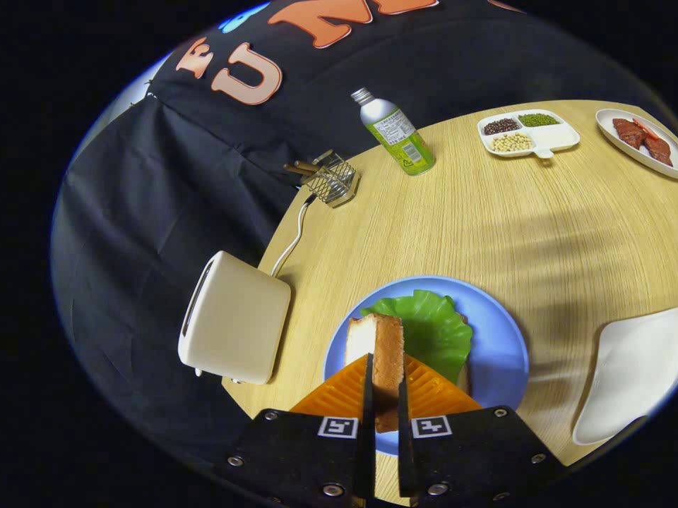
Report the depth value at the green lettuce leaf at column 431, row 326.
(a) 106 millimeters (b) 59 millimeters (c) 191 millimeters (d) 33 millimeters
c
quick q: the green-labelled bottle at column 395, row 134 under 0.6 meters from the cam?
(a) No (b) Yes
b
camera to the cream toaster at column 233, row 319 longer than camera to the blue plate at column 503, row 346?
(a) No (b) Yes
b
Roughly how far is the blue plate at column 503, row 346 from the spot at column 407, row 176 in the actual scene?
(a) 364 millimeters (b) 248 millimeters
a
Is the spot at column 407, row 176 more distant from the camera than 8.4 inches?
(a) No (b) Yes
b
